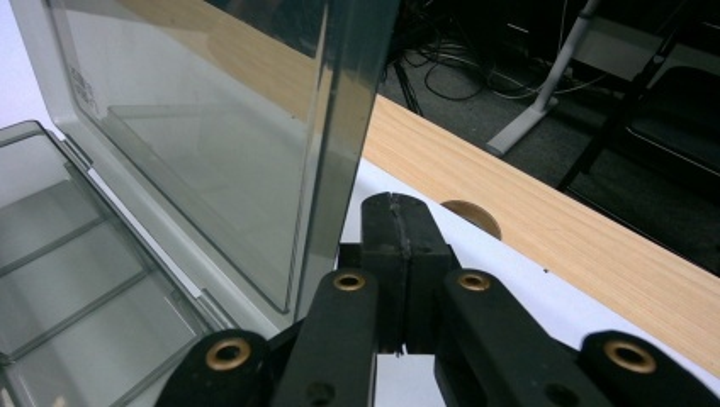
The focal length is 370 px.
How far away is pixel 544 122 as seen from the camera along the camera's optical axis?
1.433 m

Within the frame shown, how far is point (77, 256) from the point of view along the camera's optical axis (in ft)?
0.613

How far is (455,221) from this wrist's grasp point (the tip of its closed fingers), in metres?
0.119

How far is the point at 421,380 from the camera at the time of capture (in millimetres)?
162

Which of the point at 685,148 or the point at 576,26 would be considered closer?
the point at 685,148

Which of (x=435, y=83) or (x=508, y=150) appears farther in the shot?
(x=435, y=83)

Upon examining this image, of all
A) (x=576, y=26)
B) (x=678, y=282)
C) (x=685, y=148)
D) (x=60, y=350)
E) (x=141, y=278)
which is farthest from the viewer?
(x=576, y=26)

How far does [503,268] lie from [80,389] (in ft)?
0.664

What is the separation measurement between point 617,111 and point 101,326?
38.73 inches

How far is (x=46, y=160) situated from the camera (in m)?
0.206

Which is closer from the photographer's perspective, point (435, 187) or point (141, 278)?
point (141, 278)

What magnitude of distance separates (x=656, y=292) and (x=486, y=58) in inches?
62.88

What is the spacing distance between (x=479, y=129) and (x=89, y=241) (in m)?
1.349

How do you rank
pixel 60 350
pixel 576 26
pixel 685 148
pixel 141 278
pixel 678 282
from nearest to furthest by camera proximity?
pixel 60 350
pixel 141 278
pixel 678 282
pixel 685 148
pixel 576 26

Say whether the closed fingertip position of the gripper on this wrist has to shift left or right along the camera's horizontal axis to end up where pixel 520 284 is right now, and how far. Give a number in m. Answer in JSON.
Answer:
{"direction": "right", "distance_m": 0.077}

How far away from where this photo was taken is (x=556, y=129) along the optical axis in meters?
1.406

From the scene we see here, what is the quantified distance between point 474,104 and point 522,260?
1.393 m

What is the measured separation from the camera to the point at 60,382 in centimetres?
14.9

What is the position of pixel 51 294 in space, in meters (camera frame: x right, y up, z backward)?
(-0.146, -0.043, -0.173)

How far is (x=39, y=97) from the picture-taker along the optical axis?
0.275 meters

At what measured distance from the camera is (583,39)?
1222 millimetres

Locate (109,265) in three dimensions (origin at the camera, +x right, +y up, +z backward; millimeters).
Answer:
(-126, -32, -185)

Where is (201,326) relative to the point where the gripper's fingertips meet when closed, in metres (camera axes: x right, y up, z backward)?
(-0.081, -0.050, -0.054)

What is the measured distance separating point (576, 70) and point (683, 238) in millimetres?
736

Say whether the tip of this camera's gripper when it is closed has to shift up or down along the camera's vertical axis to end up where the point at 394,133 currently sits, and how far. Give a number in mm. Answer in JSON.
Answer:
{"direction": "up", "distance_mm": 66}

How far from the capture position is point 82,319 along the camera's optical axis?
0.166 metres

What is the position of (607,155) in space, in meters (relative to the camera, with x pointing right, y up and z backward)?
(0.912, 0.176, -1.348)
